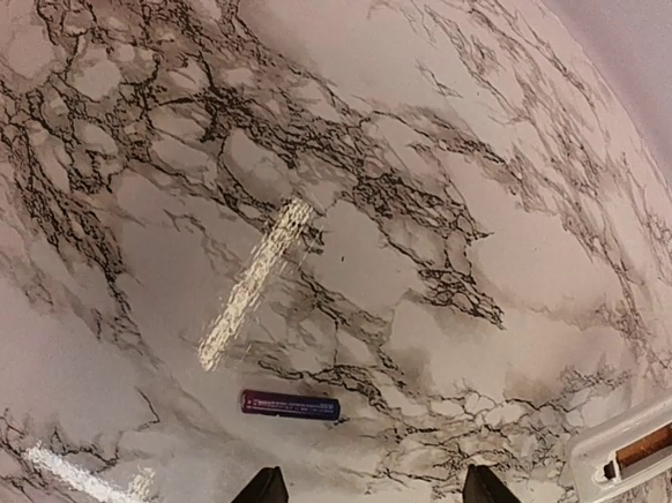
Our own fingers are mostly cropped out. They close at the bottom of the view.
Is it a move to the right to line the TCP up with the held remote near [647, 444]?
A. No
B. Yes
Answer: B
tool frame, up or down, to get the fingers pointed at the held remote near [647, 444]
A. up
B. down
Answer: B
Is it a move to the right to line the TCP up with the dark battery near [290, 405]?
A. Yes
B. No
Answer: B
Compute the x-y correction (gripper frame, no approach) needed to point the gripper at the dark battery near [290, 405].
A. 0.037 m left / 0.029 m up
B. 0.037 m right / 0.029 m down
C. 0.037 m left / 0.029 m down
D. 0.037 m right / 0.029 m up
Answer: C
